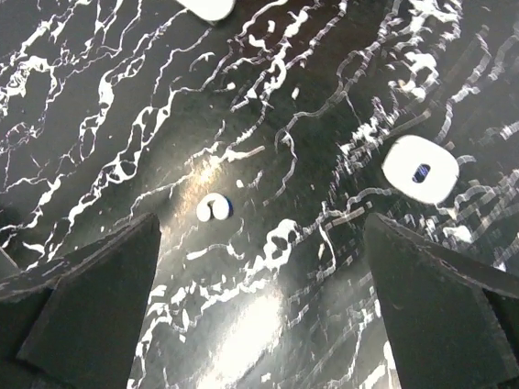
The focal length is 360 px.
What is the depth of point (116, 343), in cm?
10.6
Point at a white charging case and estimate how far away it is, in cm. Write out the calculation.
Position in the image: (419, 168)
Opposite edges: (387, 153), (453, 186)
Size in pixels = sqrt((453 - 387)^2 + (186 - 153)^2) = 74 px
Actual size ≈ 5.6 cm
Depth = focal length * actual size / size in pixels = 360 * 5.6 / 74 = 27.2 cm
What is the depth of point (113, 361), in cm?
10.3
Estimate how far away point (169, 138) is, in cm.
33.1
